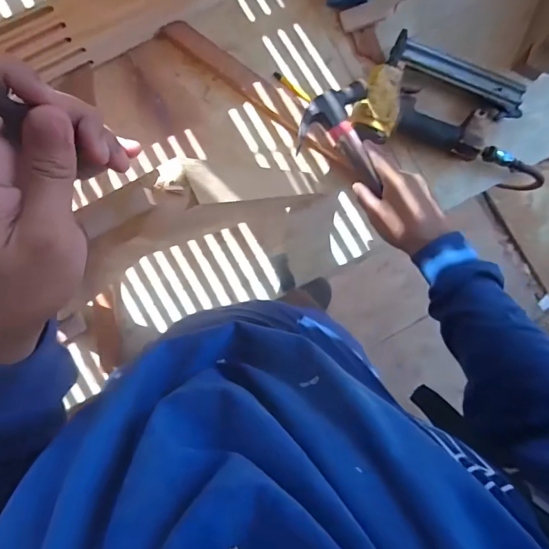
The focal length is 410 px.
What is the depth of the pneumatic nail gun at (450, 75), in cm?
61.0
